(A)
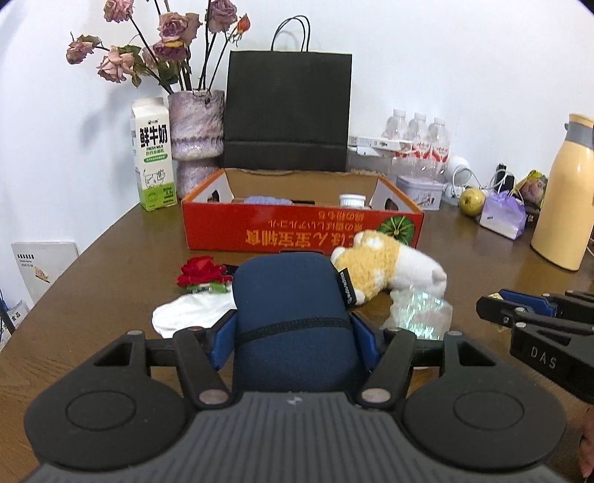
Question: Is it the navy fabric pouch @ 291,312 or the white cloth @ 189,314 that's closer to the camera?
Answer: The navy fabric pouch

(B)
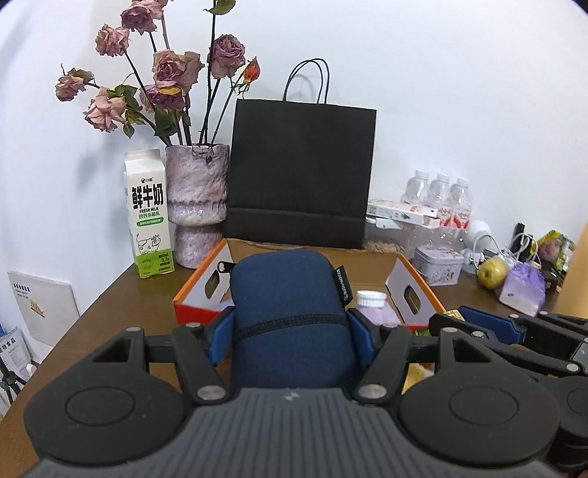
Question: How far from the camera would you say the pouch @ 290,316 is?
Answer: Roughly 13.0 cm

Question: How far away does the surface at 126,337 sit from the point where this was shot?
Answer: Roughly 8.2 cm

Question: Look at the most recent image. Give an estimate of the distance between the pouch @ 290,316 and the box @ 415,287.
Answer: Roughly 32.7 cm

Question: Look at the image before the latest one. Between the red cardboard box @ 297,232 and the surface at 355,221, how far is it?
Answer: Roughly 7.6 cm

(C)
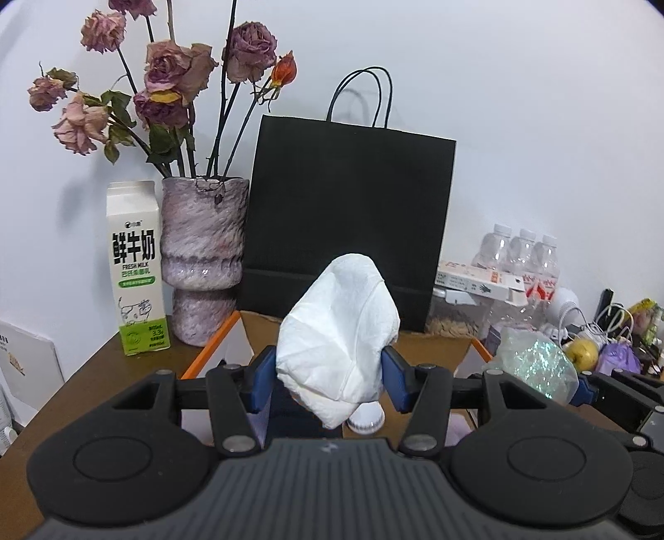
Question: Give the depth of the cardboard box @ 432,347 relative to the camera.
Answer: Roughly 39.4 cm

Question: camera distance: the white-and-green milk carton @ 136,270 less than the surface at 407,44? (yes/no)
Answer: Yes

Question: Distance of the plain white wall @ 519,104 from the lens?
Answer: Roughly 42.6 cm

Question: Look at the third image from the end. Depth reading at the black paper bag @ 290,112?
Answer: Roughly 50.8 cm

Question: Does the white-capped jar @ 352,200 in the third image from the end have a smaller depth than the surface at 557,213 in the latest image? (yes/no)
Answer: Yes

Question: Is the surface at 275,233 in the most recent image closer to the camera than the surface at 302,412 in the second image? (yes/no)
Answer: No

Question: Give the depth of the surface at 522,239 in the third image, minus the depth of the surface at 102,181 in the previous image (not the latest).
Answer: -7.6 cm

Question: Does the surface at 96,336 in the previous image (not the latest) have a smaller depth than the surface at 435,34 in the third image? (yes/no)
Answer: Yes

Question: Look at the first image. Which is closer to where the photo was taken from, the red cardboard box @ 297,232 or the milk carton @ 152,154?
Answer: The red cardboard box

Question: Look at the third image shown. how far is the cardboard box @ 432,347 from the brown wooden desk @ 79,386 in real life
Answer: Roughly 46.6 cm

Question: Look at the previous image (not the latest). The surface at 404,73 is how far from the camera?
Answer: Roughly 49.5 cm

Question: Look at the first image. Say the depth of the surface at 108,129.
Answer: Roughly 57.2 cm

